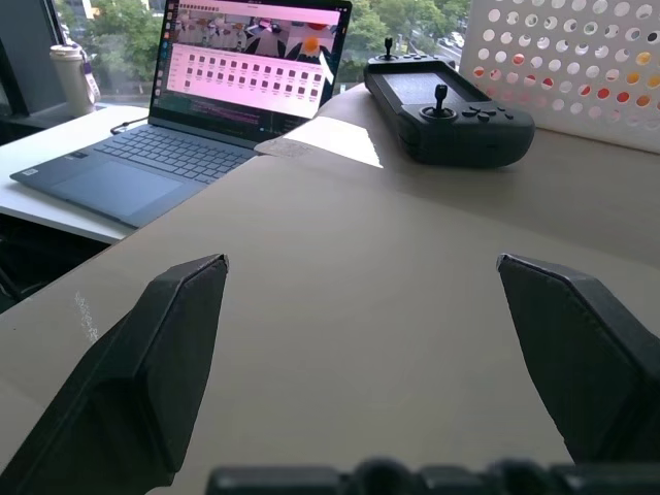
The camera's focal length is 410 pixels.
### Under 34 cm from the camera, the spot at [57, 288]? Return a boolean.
True

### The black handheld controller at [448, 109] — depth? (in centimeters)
~30 cm

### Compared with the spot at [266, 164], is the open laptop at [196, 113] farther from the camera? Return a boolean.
True

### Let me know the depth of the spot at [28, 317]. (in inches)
~6 in

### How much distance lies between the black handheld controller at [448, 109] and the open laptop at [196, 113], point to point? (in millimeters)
~457 mm

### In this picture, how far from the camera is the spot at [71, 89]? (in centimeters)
~79 cm

